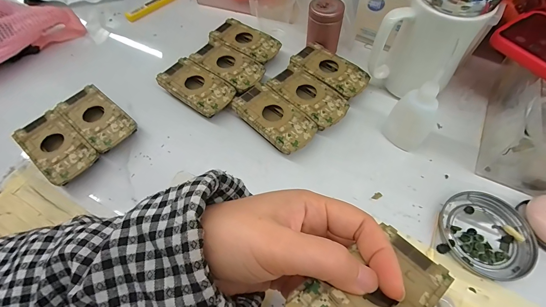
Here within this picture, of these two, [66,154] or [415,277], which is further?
[66,154]

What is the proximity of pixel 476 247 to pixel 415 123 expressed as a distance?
12.7cm

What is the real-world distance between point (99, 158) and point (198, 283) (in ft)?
0.773

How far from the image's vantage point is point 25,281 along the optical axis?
17.8 centimetres

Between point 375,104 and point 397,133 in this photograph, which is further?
point 375,104

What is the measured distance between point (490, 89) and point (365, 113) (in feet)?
0.544

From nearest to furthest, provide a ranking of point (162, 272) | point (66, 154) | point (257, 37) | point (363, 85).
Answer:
point (162, 272) → point (66, 154) → point (363, 85) → point (257, 37)

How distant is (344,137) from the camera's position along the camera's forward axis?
0.322 meters

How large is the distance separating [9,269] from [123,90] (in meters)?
0.254

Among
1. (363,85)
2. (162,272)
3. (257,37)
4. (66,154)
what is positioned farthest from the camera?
(257,37)

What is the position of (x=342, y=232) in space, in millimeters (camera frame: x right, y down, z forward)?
(42, 48, 170)

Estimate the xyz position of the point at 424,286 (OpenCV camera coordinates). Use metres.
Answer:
(0.085, 0.074, 0.157)

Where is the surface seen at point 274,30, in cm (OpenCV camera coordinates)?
(0.2, -18.6, 42.7)

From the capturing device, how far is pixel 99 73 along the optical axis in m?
0.400

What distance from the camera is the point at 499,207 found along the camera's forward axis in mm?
275

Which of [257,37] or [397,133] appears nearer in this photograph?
[397,133]

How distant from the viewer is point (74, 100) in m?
0.330

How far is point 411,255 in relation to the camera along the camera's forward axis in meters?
0.172

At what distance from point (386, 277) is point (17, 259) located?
0.770 ft

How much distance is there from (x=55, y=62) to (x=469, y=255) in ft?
1.856

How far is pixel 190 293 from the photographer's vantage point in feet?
0.444

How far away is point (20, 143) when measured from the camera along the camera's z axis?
303 mm

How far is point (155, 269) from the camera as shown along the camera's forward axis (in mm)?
143
